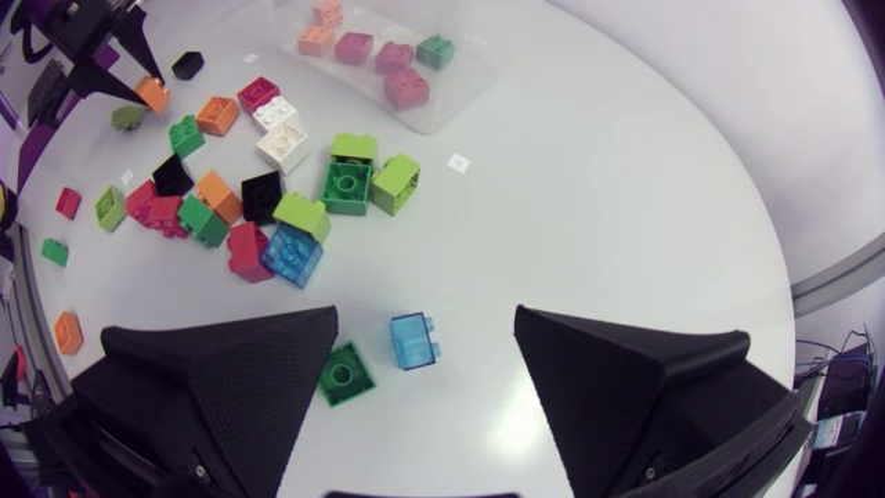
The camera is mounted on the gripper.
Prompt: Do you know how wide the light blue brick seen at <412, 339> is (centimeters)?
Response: approx. 2.3 centimeters

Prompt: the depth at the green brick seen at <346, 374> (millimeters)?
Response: approx. 173 millimeters

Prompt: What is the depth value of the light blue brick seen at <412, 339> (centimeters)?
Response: approx. 17.1 centimeters

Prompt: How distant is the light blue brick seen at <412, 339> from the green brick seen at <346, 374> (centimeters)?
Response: approx. 4.8 centimeters

